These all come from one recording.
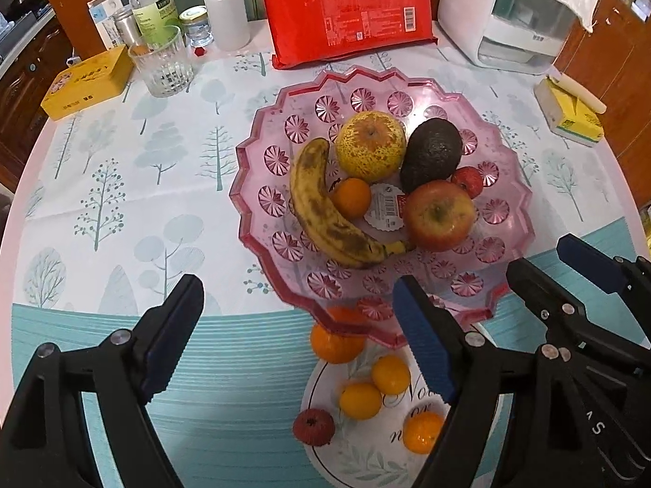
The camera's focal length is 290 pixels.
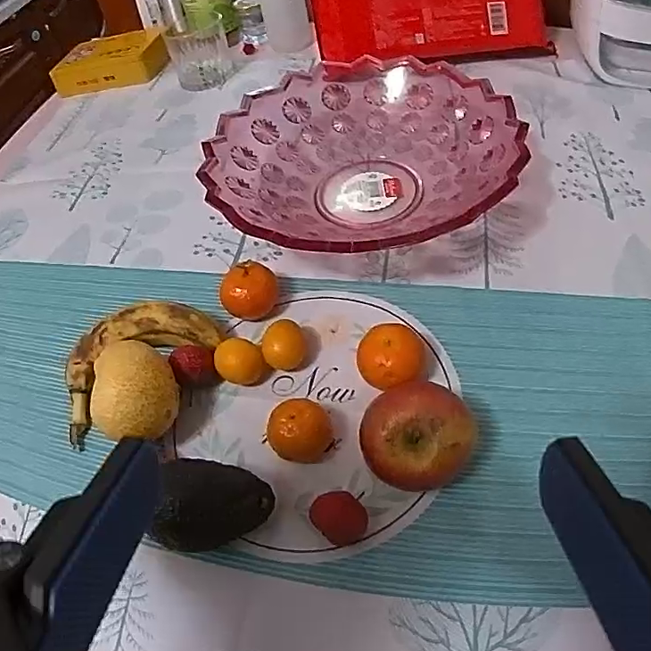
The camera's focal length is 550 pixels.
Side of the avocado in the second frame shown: left.
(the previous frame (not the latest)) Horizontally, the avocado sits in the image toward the right.
